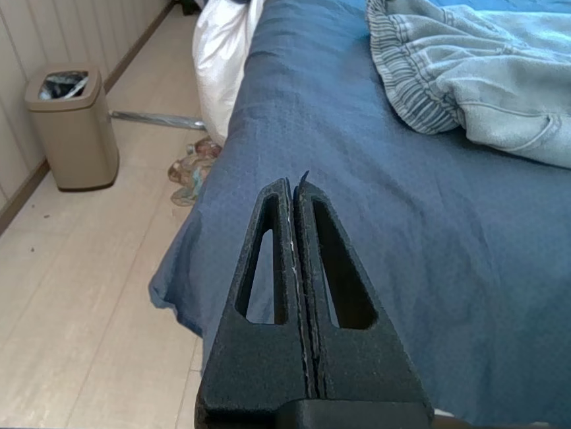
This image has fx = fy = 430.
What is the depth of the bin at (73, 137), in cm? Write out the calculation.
Actual span ≈ 38.2 cm
Edge pixels: (57, 65), (86, 190)
Apparent span = √((86 - 57)² + (190 - 65)²) = 128 px
Distance = focal length × actual span / apparent span = 430 × 38.2 / 128 = 128.3 cm
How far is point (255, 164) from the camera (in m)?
0.41
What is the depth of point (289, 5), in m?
0.70
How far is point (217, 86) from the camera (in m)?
1.10
